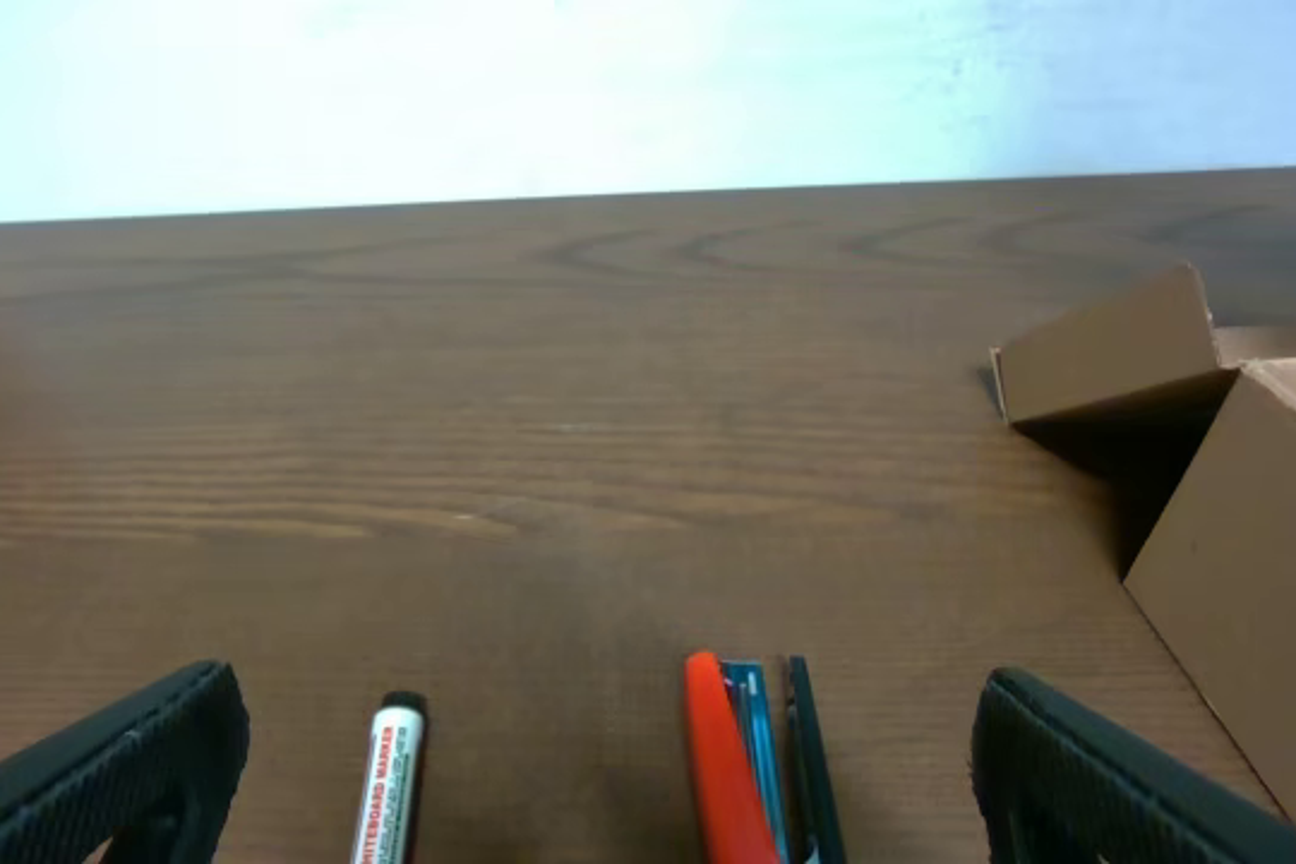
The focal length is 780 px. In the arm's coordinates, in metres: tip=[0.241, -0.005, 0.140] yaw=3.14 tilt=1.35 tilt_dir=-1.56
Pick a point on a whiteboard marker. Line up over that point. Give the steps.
Whiteboard marker: at (387, 802)
Where the gripper would land: below the picture
Offset right in the picture ≈ -0.068 m
Offset up in the picture ≈ 0.057 m
Picture right, in the arm's axes = (cos(yaw), sin(yaw)) = (cos(3.14), sin(3.14)) = (-1.000, 0.002)
Picture up, in the arm's axes = (-sin(yaw), cos(yaw)) = (-0.002, -1.000)
Move = offset right × picture right + offset up × picture up = -0.068 × (-1.000, 0.002) + 0.057 × (-0.002, -1.000) = (0.068, -0.057) m
New position = tip + move = (0.241, -0.005) + (0.068, -0.057) = (0.309, -0.062) m
Length of the move = √(0.068² + (-0.057)²) = 0.089 m
Lined up already (within 0.02 m)? 0.089 ≥ 0.02, so no
